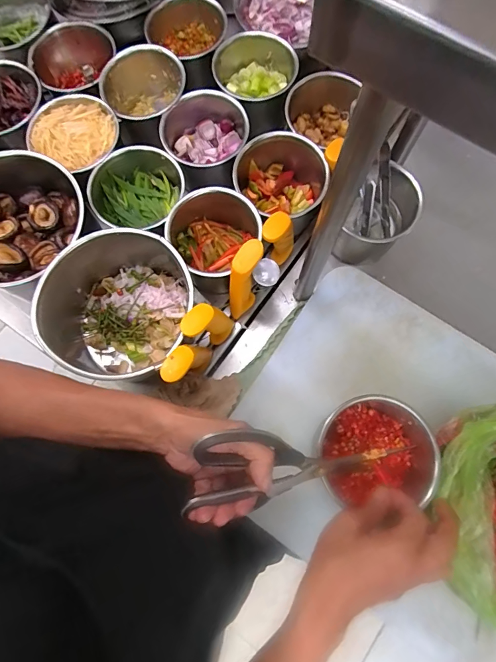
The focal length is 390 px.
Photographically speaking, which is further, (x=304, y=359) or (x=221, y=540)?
(x=304, y=359)

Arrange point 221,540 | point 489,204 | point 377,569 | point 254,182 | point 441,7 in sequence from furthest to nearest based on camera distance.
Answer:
point 489,204
point 254,182
point 221,540
point 377,569
point 441,7

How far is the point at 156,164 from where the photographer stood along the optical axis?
554mm

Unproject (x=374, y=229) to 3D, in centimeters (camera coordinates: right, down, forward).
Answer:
(18.1, -14.5, 55.1)

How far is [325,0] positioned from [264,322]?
1.327 feet

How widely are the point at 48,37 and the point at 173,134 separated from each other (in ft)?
0.746

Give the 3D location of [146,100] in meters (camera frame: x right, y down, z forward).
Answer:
(-0.162, -0.368, 0.618)

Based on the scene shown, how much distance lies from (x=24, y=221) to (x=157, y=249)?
0.599ft

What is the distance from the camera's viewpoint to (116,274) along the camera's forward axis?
0.551 m

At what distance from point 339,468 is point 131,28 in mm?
692

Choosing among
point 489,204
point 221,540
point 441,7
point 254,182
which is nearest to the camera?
point 441,7

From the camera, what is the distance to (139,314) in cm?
52.7

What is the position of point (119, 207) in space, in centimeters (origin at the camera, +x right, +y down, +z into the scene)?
(-17.9, -17.3, 54.1)

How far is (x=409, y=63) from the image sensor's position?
0.567 ft

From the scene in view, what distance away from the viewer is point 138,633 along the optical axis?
0.225 meters

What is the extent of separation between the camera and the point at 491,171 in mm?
593

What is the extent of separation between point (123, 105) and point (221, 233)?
0.854 feet

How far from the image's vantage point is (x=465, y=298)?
1.891 ft

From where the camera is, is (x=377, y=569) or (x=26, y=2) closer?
(x=377, y=569)

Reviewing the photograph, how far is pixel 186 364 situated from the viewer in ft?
1.358

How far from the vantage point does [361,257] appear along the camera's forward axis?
55.3cm

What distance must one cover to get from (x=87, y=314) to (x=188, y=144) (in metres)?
0.282
